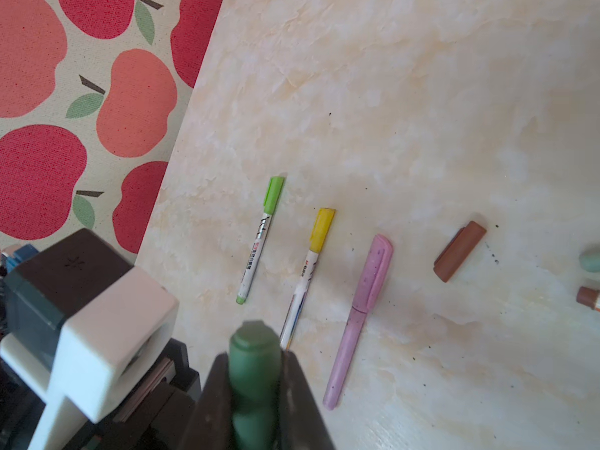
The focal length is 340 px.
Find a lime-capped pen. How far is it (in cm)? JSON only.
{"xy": [276, 181], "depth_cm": 37.6}
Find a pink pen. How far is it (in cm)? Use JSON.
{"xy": [380, 252], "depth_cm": 26.4}
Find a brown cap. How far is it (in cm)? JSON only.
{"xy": [587, 296], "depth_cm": 17.6}
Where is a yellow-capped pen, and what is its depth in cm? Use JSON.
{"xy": [320, 229], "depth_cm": 31.4}
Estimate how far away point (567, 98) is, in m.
0.209
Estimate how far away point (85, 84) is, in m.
0.569
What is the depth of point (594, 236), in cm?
18.6
